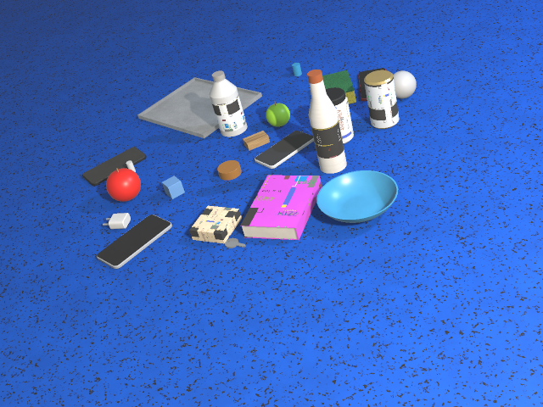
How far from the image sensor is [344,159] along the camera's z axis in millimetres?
1603

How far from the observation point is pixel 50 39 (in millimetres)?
2704

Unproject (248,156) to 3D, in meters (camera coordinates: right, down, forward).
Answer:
(-0.055, -0.112, 1.736)

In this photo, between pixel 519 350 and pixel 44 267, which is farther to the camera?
pixel 44 267

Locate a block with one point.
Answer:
(256, 140)

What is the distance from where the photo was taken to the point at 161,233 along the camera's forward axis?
1553mm

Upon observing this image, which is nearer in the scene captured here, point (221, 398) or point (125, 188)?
point (221, 398)

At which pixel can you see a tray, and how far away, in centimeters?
[192, 108], 199.6 centimeters

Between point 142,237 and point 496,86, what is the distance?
0.902 metres

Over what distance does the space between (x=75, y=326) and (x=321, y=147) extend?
0.621 m

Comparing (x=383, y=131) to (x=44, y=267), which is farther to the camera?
(x=383, y=131)

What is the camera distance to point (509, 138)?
1561mm

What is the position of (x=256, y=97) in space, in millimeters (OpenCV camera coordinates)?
(-40, -282, 1954)

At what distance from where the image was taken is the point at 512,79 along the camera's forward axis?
1.754 m

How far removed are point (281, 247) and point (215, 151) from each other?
17.36 inches

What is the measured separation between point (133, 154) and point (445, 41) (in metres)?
0.893

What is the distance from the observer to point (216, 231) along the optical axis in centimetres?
147.7

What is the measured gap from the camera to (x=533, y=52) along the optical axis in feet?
6.016

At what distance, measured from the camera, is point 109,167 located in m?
1.823
